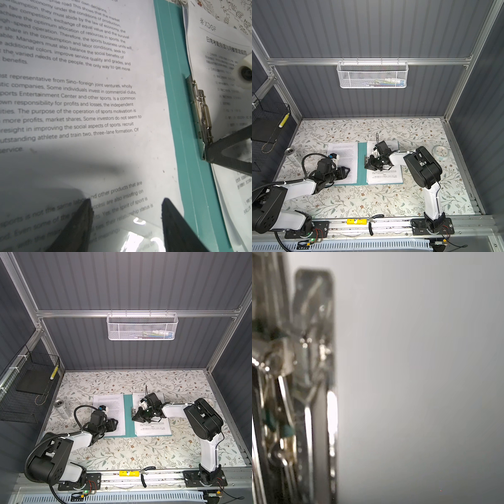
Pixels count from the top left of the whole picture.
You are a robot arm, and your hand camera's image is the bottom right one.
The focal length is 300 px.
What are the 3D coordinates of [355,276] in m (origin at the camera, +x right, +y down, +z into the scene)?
(-0.004, -0.014, 0.047)

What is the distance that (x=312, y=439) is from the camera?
0.232 feet

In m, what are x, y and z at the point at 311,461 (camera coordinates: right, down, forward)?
(-0.017, 0.019, 0.074)

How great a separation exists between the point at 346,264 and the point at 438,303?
0.014m

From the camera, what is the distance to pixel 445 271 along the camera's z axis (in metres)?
0.042

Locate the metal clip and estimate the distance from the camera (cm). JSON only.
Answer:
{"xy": [279, 363], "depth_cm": 6.5}

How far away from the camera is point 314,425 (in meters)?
0.068

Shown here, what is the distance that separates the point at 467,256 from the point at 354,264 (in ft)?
0.048

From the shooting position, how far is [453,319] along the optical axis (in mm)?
44

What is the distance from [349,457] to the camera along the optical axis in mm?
66

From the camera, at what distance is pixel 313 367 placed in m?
0.062

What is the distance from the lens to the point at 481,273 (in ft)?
0.135

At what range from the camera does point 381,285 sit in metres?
0.045
